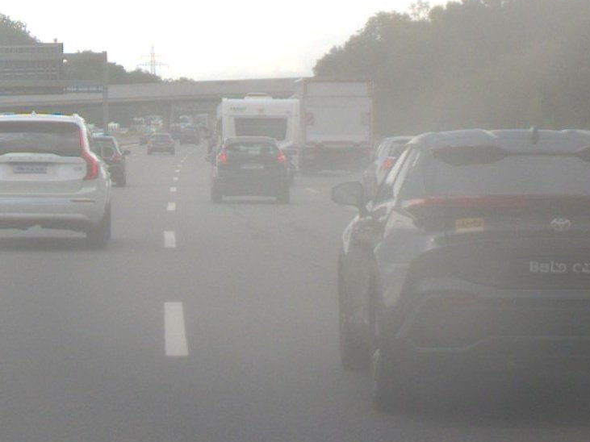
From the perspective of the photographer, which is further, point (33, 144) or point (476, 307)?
point (33, 144)

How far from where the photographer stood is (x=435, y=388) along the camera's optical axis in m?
13.3

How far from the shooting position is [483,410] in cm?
1306

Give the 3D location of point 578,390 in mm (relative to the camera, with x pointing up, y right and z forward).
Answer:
(-791, 1327, 13137)

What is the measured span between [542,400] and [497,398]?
11.9 inches

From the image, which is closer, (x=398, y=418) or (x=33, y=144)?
(x=398, y=418)

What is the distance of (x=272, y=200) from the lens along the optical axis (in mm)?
58723

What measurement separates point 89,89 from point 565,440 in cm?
2101

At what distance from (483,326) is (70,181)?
21.1 meters

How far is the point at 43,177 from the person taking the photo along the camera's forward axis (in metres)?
33.7

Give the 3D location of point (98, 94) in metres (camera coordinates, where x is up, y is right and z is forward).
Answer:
(1.54, -2.40, 33.84)

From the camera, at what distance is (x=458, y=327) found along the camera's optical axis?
13.2 m

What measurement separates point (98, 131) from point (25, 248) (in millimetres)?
1689

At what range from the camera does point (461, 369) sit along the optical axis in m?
13.2

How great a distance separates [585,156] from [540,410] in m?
1.22

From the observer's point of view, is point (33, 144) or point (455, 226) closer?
point (455, 226)

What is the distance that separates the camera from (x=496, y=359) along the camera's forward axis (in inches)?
520

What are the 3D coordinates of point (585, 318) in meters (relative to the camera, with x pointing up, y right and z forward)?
(-0.46, 1.37, 13.18)

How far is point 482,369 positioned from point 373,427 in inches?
59.6

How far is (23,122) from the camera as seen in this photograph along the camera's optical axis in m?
34.1

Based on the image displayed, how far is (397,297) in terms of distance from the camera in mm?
13191
